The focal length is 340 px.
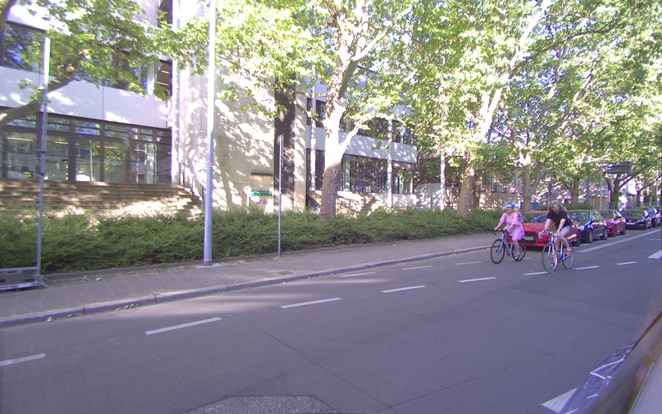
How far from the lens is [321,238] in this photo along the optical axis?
10515mm

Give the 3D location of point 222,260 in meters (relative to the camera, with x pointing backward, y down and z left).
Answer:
(-8.40, 1.35, 2.55)

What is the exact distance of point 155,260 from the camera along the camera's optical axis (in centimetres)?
766

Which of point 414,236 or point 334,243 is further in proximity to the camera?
point 414,236

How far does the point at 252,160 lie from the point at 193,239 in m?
9.77

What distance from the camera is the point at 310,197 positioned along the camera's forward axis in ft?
69.0

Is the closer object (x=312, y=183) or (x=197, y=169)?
(x=197, y=169)

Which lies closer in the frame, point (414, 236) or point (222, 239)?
point (222, 239)

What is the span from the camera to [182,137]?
56.3ft

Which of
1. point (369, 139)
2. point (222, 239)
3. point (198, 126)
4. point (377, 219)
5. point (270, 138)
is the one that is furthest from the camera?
point (369, 139)

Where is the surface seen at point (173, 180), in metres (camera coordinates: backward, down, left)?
(-16.19, -1.02, 7.26)

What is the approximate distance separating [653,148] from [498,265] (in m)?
39.3

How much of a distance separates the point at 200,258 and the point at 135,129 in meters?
18.0

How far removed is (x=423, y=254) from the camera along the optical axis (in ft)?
34.1

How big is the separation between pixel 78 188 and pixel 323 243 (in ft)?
32.6

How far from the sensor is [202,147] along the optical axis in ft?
54.1

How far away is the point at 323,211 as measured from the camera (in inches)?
452

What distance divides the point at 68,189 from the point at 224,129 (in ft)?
22.2

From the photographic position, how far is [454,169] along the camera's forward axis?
45960 mm

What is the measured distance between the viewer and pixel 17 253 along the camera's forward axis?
613 cm

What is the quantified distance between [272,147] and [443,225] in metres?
9.54

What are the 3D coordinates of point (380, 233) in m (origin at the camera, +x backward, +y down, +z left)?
(-12.59, 1.06, -1.97)

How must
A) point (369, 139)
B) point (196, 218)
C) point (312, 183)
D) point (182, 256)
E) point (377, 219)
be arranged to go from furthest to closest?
point (369, 139)
point (312, 183)
point (377, 219)
point (196, 218)
point (182, 256)
